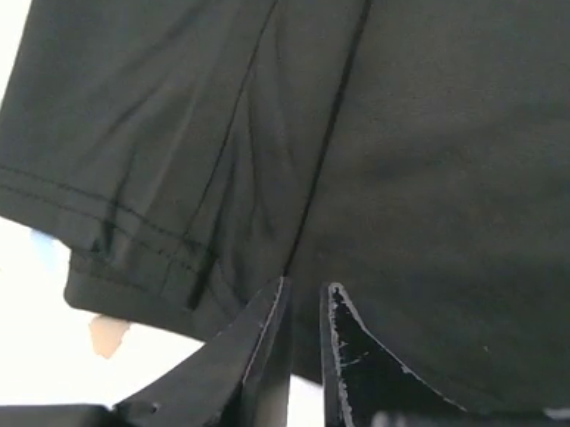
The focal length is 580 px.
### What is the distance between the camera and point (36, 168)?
20.4 centimetres

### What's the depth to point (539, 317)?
15.9 centimetres

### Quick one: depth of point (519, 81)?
15.5 centimetres

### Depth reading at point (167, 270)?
17.9 centimetres

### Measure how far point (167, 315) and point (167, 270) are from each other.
2.0 centimetres

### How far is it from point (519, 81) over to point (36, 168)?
16.0 centimetres

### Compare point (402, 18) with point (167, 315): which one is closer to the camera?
point (402, 18)

